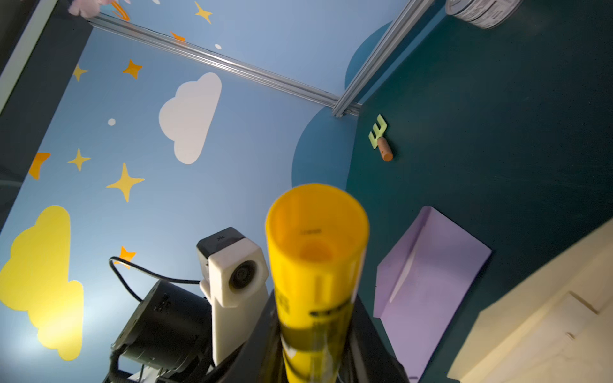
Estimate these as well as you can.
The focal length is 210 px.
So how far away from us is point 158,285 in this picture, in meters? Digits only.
0.183
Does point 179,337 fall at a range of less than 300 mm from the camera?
yes
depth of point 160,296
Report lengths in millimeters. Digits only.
181
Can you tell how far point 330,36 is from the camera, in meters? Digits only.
0.581
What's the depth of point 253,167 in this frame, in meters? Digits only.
0.702
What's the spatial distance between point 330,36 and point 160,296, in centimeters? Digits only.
63.1
